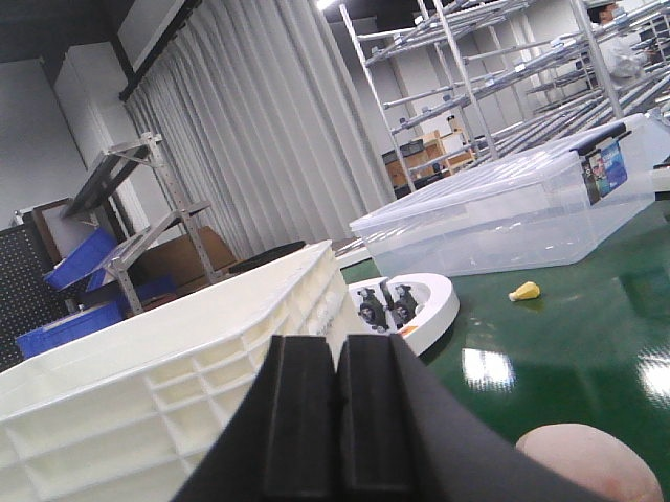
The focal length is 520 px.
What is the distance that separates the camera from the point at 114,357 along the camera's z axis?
1.860ft

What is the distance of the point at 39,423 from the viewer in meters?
0.269

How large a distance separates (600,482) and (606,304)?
425mm

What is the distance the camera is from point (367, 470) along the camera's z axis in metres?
0.077

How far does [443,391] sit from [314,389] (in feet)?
0.078

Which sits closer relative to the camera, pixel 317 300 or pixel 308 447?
pixel 308 447

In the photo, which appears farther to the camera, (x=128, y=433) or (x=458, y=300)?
(x=458, y=300)

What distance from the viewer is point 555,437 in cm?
32.0

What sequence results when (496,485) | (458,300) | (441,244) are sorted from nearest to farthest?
(496,485) → (458,300) → (441,244)

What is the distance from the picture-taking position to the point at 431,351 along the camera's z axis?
0.739 m

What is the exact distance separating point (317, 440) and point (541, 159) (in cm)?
108.3

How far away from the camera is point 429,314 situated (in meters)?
0.783

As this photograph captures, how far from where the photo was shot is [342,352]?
108mm

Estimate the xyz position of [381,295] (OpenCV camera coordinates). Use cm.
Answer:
(10.2, 13.4, 113.3)

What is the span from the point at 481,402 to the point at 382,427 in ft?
1.667

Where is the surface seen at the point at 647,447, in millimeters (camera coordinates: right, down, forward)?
(233, 159, 389)

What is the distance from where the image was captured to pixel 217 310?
1.807ft

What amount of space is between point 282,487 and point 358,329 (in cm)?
44.0

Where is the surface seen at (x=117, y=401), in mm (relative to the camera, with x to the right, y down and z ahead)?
(-108, 83, 260)

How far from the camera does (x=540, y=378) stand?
552mm

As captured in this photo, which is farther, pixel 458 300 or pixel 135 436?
pixel 458 300

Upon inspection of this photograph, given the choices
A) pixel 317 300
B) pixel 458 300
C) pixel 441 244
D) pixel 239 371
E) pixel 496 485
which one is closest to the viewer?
pixel 496 485
